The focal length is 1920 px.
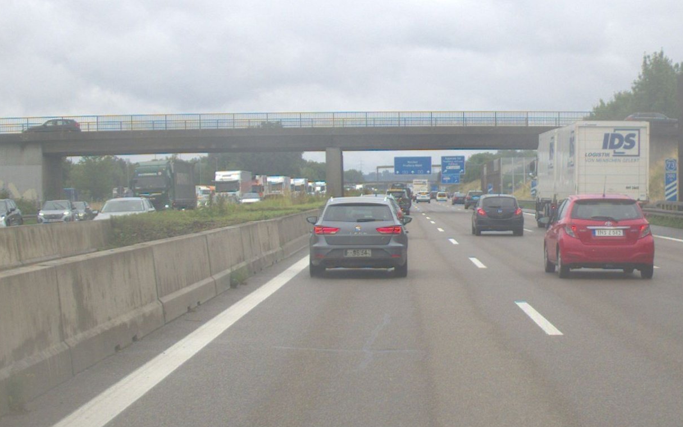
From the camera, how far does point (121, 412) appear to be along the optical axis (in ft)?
43.3

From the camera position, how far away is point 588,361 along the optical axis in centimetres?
1716

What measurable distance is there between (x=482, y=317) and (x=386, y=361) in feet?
19.7

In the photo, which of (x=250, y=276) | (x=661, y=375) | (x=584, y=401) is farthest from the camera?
(x=250, y=276)

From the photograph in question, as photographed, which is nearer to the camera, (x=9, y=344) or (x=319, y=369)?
(x=9, y=344)

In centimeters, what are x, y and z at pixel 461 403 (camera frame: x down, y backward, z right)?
(136, -1378, 87)

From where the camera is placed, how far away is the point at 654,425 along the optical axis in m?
12.5

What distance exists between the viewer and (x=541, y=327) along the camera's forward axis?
69.9 feet

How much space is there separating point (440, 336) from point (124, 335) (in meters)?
3.75

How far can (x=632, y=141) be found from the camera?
6549cm

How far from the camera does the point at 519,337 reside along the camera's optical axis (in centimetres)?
1986

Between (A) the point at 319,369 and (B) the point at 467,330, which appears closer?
(A) the point at 319,369

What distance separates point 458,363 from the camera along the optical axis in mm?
16809

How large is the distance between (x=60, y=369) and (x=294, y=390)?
1.77 m

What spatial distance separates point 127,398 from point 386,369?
2801mm

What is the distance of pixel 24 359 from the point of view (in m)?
13.3

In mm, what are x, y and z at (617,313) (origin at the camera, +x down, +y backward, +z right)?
(1235, -23912, 3432)

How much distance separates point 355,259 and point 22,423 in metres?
19.6

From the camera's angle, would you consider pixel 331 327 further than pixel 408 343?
Yes

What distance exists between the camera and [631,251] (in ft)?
105

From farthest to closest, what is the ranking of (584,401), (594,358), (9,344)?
(594,358), (584,401), (9,344)

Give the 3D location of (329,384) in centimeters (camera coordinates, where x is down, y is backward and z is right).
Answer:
(133, -1512, -9)

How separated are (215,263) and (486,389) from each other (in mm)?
11479
